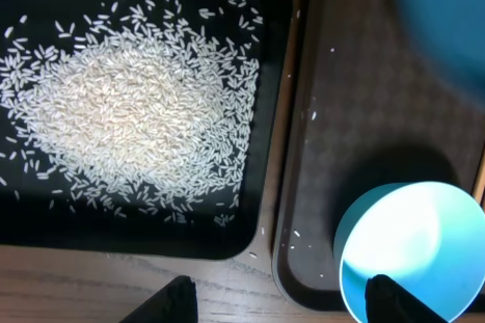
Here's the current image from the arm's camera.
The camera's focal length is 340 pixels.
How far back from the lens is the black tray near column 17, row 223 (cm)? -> approx. 21.8 centimetres
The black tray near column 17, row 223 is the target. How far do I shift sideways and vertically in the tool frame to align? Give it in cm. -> 17.1 centimetres to the left, 5.3 centimetres down
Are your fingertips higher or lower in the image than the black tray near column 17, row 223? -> lower
